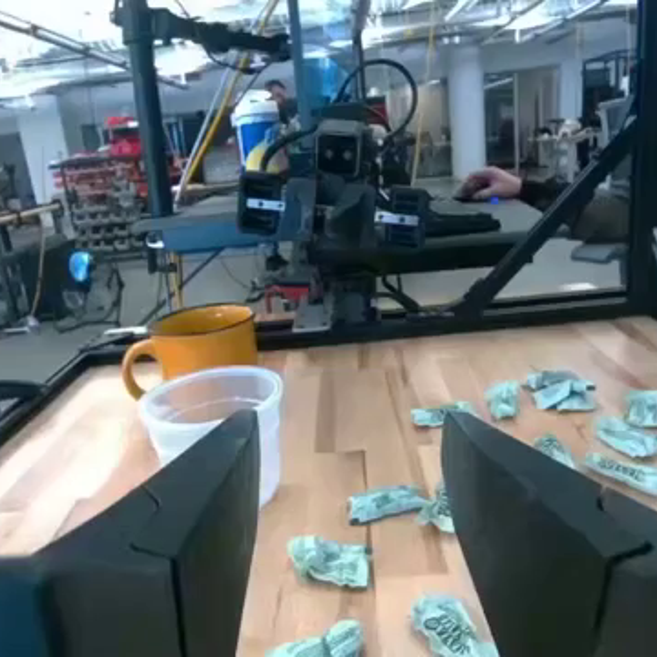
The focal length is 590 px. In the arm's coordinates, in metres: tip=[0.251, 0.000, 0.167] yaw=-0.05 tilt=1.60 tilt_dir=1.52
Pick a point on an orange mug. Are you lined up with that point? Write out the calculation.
Orange mug: pixel (203, 338)
Where the gripper would land, going straight down: below the picture
Offset right in the picture ≈ -0.092 m
Offset up in the picture ≈ 0.327 m
Picture right, in the arm's axes = (cos(yaw), sin(yaw)) = (cos(-0.05), sin(-0.05)) = (0.999, -0.050)
Picture up, in the arm's axes = (-sin(yaw), cos(yaw)) = (0.050, 0.999)
Move = offset right × picture right + offset up × picture up = -0.092 × (0.999, -0.050) + 0.327 × (0.050, 0.999) = (-0.076, 0.331) m
Goal = tip + move = (0.251, 0.000) + (-0.076, 0.331) = (0.175, 0.331) m
Distance to move = √((-0.076)² + 0.331²) = 0.340 m
Lined up (within 0.02 m)? 0.340 ≥ 0.02, so no
